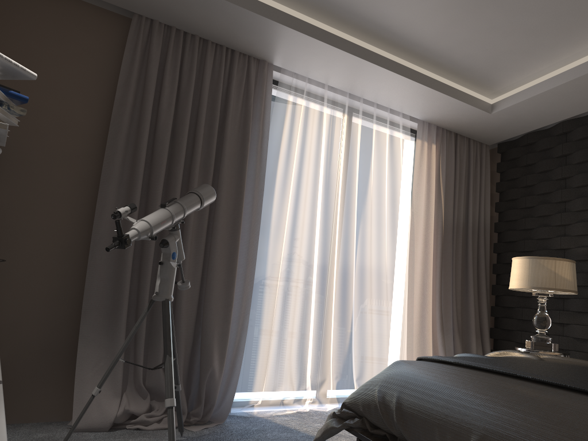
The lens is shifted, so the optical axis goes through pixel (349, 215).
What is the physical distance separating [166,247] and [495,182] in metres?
3.52

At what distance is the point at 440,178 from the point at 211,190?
2413 millimetres

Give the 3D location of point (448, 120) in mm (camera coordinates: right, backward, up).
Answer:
(894, -4549, 857)

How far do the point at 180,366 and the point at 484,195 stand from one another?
10.8ft

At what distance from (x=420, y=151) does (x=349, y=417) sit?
2.80 metres

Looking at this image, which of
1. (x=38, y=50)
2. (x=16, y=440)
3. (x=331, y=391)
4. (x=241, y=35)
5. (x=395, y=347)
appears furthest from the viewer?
(x=395, y=347)

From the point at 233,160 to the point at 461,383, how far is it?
225 cm

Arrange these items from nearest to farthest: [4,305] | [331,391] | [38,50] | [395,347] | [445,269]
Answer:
[4,305]
[38,50]
[331,391]
[395,347]
[445,269]

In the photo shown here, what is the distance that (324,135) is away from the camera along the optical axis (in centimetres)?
396

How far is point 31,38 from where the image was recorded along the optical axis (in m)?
2.95

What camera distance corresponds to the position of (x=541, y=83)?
12.6 ft

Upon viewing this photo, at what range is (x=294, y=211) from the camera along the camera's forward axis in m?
3.82

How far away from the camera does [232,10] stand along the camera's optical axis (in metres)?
3.08

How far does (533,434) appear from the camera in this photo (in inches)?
56.7

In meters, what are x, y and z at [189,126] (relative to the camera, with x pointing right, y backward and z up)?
(-1.07, -3.39, 0.60)

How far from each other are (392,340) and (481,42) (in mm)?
2453

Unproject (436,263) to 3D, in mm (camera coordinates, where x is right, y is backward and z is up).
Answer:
(772, -4476, -424)

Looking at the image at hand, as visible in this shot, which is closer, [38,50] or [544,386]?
[544,386]

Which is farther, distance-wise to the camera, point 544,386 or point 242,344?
point 242,344

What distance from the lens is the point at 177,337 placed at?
120 inches

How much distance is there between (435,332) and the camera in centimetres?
440

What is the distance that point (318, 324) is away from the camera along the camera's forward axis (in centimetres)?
386

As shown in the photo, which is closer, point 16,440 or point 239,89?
point 16,440
